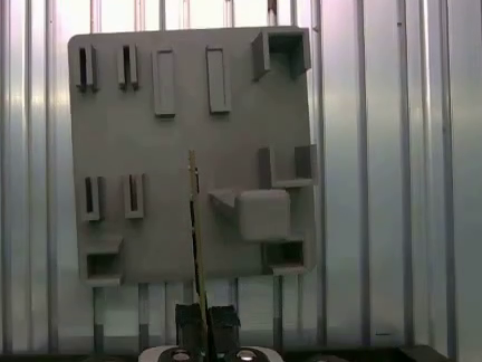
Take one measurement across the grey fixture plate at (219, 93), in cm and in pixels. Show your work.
True size ~ 19.9 cm
Opposite edges: (74, 161), (311, 148)
Size in pixels = sqrt((311 - 74)**2 + (161 - 148)**2) = 237 px
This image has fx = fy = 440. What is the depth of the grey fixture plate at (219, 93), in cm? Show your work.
Depth = focal length * true size / size in pixels = 440 * 19.9 / 237 = 36.9 cm
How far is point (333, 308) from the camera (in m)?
0.391
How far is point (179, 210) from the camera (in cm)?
38.3
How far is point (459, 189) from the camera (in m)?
0.398
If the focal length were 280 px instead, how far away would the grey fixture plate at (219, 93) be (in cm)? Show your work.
Depth = focal length * true size / size in pixels = 280 * 19.9 / 237 = 23.5 cm
